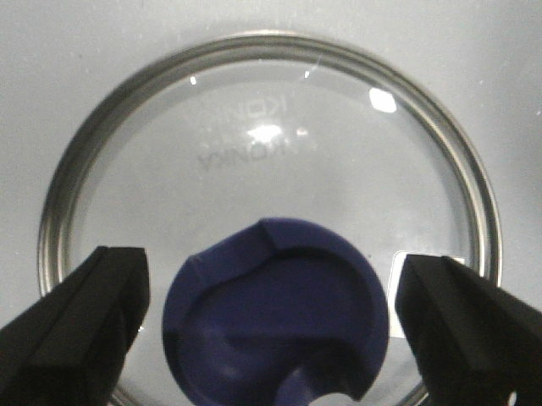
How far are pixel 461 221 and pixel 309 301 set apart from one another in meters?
0.090

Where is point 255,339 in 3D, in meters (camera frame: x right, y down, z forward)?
(-0.004, 0.041, 0.110)

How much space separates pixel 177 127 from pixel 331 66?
65mm

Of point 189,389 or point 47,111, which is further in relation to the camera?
point 47,111

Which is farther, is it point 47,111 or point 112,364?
point 47,111

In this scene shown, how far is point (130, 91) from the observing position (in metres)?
0.160

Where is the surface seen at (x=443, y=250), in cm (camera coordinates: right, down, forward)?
(7.0, 2.7, 17.0)

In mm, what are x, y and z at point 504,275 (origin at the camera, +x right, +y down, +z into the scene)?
(95, 37, 172)

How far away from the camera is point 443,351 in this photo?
79mm

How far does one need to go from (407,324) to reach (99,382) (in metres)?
0.066

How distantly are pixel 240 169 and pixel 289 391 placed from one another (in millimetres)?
84

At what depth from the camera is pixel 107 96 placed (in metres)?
0.160

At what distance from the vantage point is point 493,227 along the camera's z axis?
0.166m

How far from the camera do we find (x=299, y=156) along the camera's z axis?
6.51 inches

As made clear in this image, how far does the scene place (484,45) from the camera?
0.529ft

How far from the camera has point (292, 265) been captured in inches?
4.29

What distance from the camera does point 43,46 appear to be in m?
0.160

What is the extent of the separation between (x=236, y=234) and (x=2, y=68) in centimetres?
12.1

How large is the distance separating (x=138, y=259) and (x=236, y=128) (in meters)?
0.080

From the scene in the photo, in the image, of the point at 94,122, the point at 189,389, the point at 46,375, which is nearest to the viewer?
the point at 46,375

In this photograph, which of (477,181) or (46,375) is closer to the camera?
(46,375)

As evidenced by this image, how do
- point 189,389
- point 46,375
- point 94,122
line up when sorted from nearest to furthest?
point 46,375, point 189,389, point 94,122

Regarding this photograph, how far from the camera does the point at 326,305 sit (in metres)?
0.111
